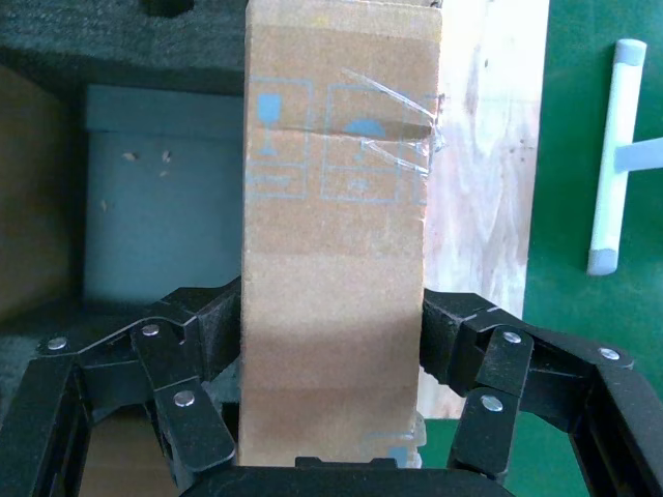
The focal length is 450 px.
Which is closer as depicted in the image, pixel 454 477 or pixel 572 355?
pixel 454 477

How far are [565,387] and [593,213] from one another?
121.3 centimetres

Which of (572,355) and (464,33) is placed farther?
(464,33)

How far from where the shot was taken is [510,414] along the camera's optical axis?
0.279 ft

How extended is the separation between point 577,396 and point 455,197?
3.111 ft

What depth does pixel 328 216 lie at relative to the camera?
12.3 cm

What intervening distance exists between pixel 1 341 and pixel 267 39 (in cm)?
33.9

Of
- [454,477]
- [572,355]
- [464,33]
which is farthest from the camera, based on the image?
[464,33]

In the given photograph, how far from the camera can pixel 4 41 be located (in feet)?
1.030

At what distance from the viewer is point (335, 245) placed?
0.408 feet

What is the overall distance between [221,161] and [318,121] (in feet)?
1.079

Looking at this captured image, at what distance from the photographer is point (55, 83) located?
1.288 ft

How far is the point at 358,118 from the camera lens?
122 millimetres

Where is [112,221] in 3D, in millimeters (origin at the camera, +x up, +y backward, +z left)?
(27, -425, 214)

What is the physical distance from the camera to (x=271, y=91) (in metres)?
0.118

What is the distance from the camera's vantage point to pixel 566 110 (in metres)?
1.116

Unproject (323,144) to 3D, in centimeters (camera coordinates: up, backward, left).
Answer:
(2.8, -12.1, 0.2)

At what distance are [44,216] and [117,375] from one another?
0.400m

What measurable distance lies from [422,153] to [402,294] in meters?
0.039

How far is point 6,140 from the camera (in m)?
0.362

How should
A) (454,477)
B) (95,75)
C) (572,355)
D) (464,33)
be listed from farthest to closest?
(464,33), (95,75), (572,355), (454,477)

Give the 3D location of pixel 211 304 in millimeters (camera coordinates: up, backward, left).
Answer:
(-15, -120, 32)

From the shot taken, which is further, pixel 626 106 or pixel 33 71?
pixel 626 106
